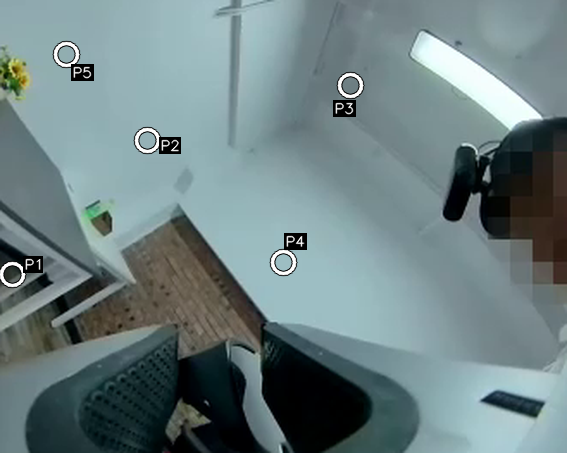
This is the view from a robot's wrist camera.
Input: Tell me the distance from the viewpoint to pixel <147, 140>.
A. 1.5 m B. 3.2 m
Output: A
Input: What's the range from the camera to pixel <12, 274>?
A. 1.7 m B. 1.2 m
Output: B
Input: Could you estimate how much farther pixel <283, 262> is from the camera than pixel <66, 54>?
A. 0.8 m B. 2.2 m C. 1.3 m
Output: C
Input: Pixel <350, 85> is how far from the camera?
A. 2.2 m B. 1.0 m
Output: A
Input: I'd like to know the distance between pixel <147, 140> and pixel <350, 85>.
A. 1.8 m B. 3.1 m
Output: A
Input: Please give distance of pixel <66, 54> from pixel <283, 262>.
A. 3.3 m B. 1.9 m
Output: B
